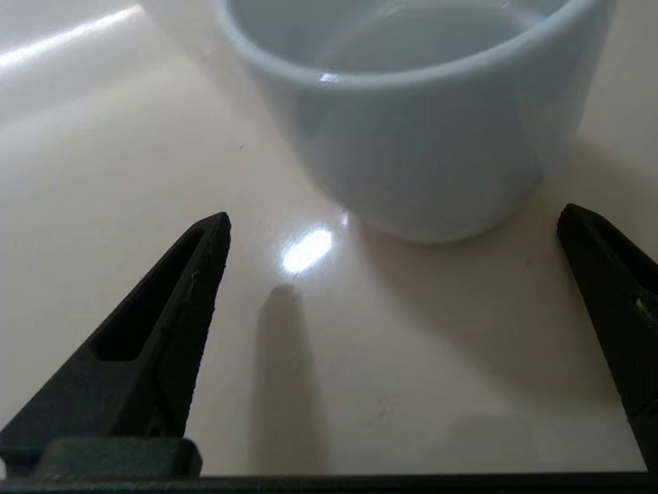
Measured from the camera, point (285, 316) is 5.9 inches away.
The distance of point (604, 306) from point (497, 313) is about 1.4 inches.
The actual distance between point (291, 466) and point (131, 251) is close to 4.2 inches.
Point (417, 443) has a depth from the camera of 4.7 inches.
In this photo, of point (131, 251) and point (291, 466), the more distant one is point (131, 251).
